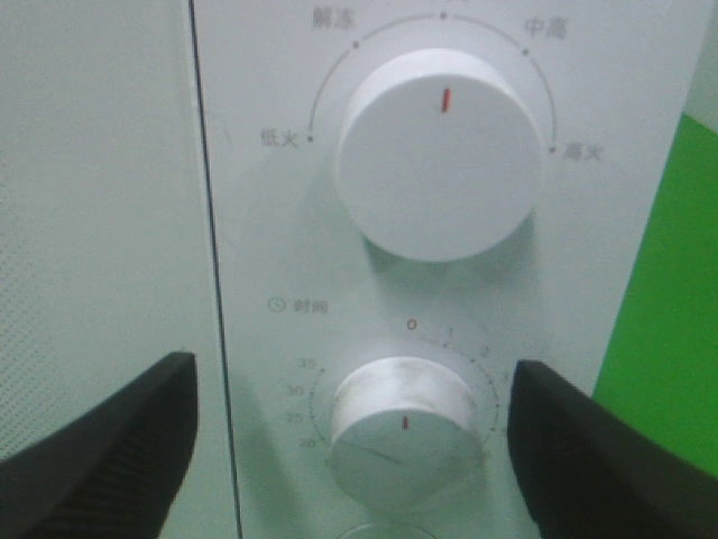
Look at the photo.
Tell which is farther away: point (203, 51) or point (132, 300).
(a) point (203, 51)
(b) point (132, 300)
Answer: b
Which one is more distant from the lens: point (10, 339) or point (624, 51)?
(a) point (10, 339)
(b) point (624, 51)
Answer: a
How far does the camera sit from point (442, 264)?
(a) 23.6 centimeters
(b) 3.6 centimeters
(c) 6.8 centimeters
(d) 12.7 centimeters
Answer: d
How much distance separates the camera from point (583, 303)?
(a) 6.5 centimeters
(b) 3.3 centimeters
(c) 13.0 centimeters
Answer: c
